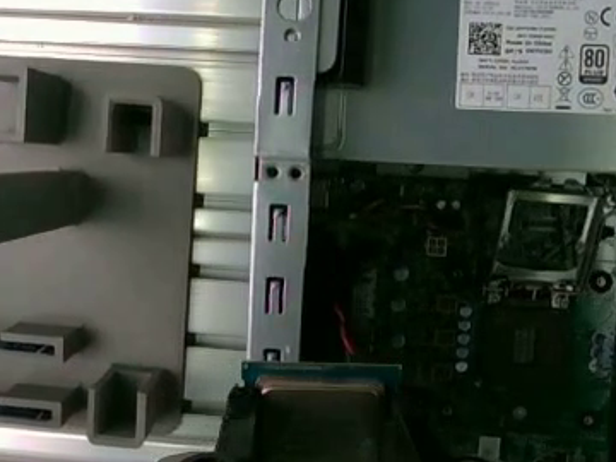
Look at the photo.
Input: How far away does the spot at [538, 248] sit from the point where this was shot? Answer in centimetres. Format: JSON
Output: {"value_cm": 35.7}
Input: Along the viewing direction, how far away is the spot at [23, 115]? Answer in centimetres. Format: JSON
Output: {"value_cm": 33.3}
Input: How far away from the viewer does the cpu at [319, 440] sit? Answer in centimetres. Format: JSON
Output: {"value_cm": 15.9}
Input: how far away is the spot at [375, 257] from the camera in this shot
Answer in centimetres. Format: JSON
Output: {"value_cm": 36.2}
